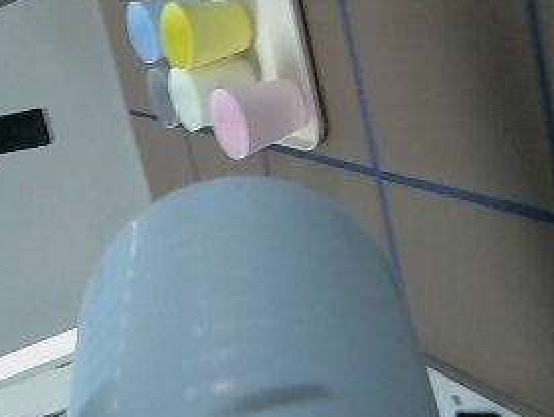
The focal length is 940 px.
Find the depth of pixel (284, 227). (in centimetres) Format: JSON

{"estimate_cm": 16.3}

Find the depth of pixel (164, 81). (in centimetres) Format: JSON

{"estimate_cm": 113.5}

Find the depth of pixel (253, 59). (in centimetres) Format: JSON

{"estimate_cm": 106.4}

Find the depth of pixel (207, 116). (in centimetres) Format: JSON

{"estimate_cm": 105.8}

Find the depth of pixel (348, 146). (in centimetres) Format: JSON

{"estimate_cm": 95.8}

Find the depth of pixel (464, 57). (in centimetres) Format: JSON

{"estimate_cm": 75.5}

